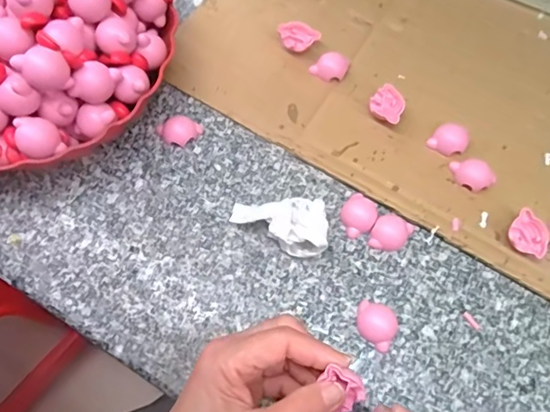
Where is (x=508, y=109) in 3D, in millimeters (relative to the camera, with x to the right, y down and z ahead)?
(208, -85, 417)

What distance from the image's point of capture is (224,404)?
255 mm

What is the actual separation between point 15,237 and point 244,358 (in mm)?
219

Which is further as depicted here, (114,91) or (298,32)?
(298,32)

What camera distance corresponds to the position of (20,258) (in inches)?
14.07

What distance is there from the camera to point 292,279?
361mm

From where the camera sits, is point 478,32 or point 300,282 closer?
point 300,282

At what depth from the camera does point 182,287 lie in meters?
0.35

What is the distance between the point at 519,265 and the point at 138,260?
0.29 meters

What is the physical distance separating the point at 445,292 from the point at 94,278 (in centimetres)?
26.9

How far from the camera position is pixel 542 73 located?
0.43 metres

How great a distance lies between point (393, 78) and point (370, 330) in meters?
0.23

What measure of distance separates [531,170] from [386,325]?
7.26 inches

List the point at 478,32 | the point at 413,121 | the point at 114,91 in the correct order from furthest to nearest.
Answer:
the point at 478,32 > the point at 413,121 > the point at 114,91

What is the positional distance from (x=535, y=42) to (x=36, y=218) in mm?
469

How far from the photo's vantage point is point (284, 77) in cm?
42.1

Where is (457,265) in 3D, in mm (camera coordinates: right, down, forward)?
(144, 47, 371)

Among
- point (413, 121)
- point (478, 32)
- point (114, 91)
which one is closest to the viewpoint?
point (114, 91)

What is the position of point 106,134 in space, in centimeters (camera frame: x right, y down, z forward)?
(-12.5, -5.3, 34.9)

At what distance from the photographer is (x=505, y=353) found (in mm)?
349

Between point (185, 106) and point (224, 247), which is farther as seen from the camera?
point (185, 106)

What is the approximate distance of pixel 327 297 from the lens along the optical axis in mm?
357

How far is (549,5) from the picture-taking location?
447 mm
